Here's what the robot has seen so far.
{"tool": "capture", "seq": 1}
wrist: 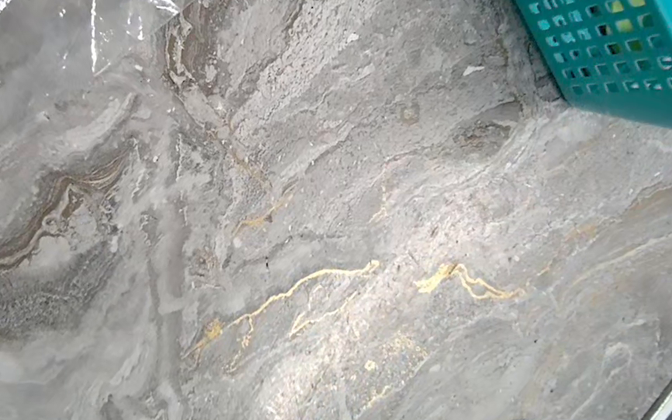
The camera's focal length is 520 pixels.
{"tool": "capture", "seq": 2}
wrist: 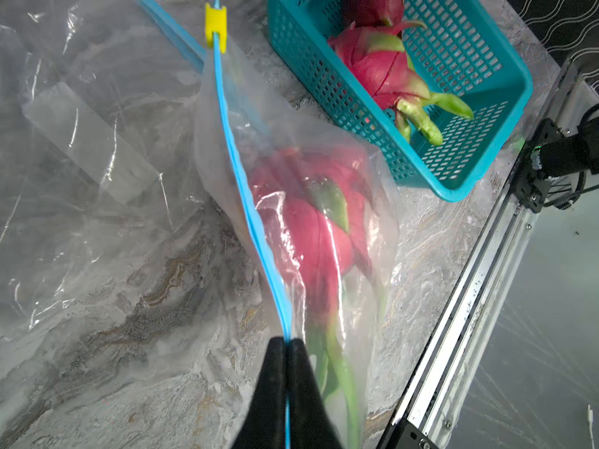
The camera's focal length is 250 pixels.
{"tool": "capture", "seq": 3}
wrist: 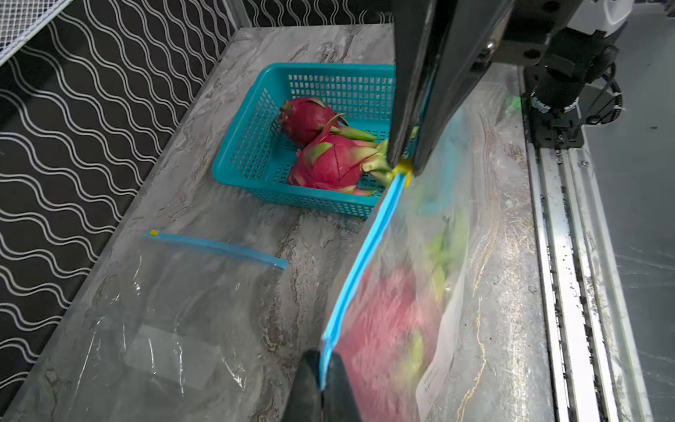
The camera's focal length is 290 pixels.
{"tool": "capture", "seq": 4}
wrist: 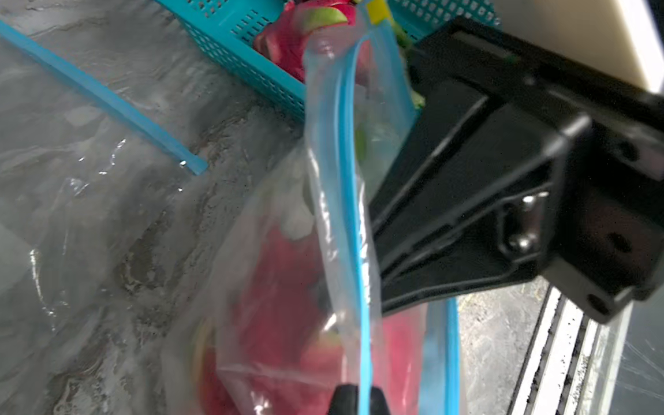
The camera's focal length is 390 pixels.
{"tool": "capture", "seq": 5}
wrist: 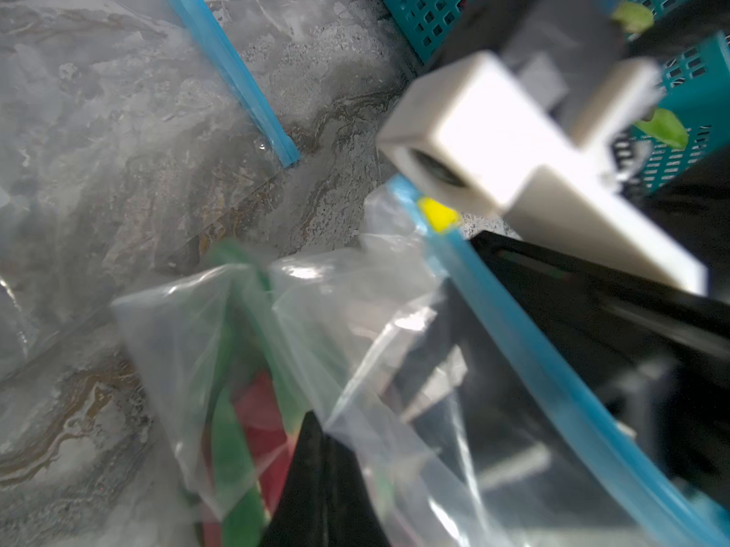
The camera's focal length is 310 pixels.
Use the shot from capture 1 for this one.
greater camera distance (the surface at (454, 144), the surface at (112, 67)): surface at (454, 144)
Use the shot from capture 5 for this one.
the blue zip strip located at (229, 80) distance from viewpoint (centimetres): 17.9
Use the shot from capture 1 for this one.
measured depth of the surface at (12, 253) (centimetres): 22.9
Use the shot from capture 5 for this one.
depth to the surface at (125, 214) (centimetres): 14.9
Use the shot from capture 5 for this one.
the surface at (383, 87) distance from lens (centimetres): 24.2
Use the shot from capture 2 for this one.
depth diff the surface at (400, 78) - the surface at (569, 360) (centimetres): -15.3
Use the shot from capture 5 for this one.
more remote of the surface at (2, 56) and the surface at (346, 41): surface at (346, 41)
